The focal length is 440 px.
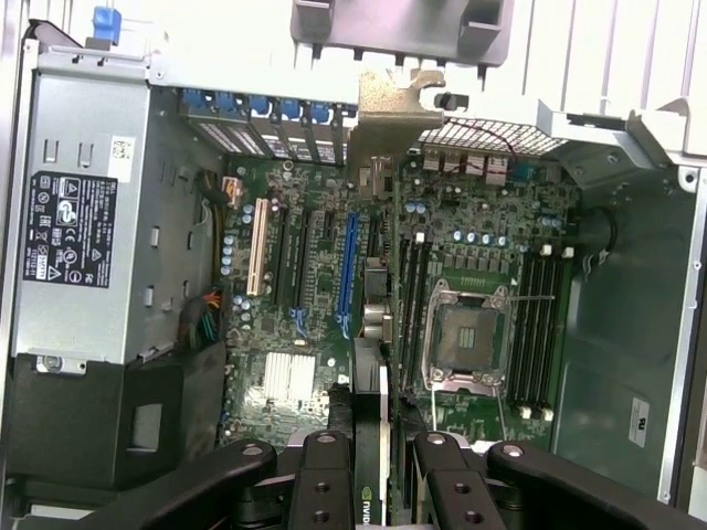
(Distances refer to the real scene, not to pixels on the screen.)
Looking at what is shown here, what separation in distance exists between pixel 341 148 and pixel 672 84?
0.341 meters

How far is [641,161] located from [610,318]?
128 mm

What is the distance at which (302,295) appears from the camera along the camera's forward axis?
39.5 cm

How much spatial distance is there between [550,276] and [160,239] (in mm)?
328

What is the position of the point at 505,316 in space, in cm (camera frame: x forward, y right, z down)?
(39.9, 14.1, 4.3)

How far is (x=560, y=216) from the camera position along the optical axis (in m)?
0.399

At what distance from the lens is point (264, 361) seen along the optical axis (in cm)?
39.9

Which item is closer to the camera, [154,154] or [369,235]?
[154,154]

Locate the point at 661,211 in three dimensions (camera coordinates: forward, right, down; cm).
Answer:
(28.4, 20.4, -3.9)

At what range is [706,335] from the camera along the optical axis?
0.824ft

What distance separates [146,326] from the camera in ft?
0.908

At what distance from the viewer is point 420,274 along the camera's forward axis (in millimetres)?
397

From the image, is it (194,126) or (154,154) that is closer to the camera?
(154,154)

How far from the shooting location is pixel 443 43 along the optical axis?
411 millimetres

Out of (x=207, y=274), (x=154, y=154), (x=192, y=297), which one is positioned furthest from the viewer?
(x=207, y=274)

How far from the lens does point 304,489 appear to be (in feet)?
0.273

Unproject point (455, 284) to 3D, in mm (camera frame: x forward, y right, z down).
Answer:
(399, 94, 13)

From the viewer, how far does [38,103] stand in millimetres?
247

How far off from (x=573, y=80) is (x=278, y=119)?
306mm

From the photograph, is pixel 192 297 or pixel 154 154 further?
pixel 192 297

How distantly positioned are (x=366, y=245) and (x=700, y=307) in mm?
244

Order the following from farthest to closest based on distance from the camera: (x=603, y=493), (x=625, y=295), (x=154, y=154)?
(x=625, y=295)
(x=154, y=154)
(x=603, y=493)

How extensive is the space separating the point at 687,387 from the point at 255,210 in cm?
33.4
